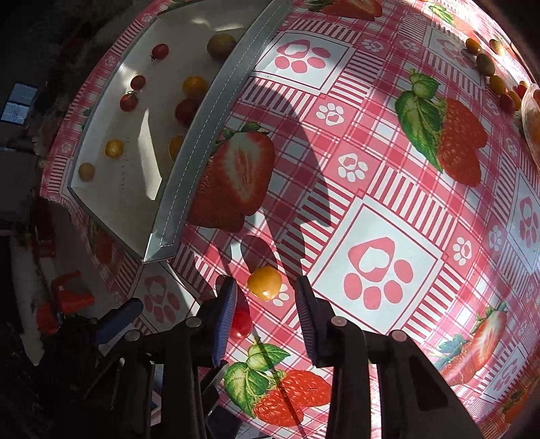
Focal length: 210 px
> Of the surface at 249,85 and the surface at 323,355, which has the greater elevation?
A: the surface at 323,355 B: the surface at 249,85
A
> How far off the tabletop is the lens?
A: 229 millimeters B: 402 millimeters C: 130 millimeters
C
